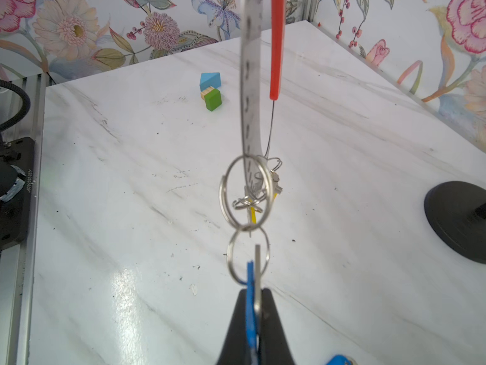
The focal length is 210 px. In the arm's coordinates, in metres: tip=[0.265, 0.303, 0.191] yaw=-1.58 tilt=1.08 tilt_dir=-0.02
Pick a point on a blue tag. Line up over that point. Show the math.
Blue tag: pixel (251, 318)
Going straight down, the gripper lands at: (250, 300)
Error right in the picture ≈ 0.000 m
Error up in the picture ≈ -0.008 m
Picture right, in the arm's axes = (cos(yaw), sin(yaw)) = (cos(-1.58), sin(-1.58)) = (-0.009, -1.000)
Picture up, in the arm's axes = (-sin(yaw), cos(yaw)) = (1.000, -0.009)
Move = error right * picture right + error up * picture up = 0.000 * (-0.009, -1.000) + (-0.008) * (1.000, -0.009) = (-0.008, 0.000) m
New position = tip + move = (0.265, 0.303) + (-0.008, 0.000) = (0.257, 0.303) m
Length of the move = sqrt((-0.008)^2 + 0.000^2) = 0.008 m
Lined up already (within 0.02 m)? 0.008 < 0.02, so yes
